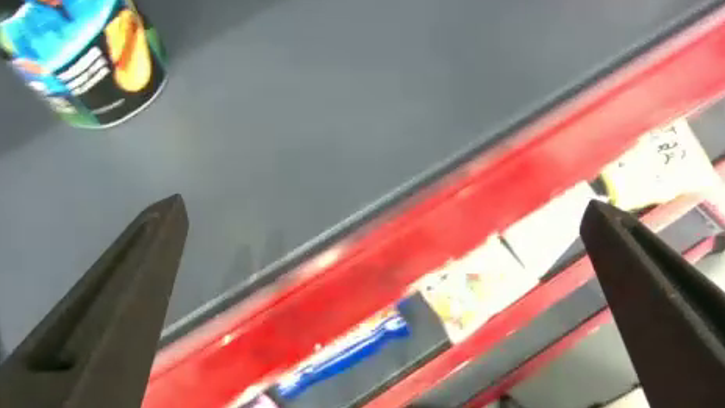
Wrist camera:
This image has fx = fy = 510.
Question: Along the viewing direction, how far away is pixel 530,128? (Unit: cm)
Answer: ~22.3 centimetres

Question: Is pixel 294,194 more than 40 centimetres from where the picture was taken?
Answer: no

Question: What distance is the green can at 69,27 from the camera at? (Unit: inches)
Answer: ~8.3 inches

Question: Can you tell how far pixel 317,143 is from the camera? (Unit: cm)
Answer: ~23.1 centimetres

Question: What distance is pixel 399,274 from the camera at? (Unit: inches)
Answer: ~8.5 inches

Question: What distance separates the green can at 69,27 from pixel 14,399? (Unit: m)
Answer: ~0.187 metres

